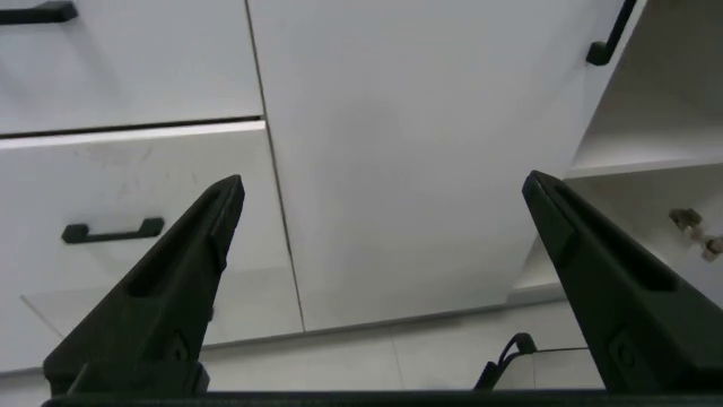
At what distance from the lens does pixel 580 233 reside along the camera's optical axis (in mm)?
99

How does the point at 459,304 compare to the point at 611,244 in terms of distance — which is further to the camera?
the point at 459,304

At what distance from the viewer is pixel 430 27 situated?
0.36 meters

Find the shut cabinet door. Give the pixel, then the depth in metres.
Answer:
[418, 147], 0.450 metres

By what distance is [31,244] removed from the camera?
1.429 ft

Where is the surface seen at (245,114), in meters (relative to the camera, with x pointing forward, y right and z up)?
(0.389, -0.119, 0.099)

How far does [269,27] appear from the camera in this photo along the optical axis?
1.105ft

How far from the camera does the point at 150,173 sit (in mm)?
395

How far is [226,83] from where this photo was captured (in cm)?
36.5

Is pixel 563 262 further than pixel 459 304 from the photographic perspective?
No

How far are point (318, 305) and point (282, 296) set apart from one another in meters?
0.07

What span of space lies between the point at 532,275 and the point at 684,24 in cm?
54.1

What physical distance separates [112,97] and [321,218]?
26.6cm

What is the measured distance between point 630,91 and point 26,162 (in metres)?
0.96

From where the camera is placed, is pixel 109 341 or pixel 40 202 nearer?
pixel 109 341

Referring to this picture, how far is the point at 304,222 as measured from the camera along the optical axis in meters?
0.50

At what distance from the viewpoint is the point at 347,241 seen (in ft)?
1.76

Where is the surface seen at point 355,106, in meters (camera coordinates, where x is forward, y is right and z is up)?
(0.402, -0.004, 0.111)
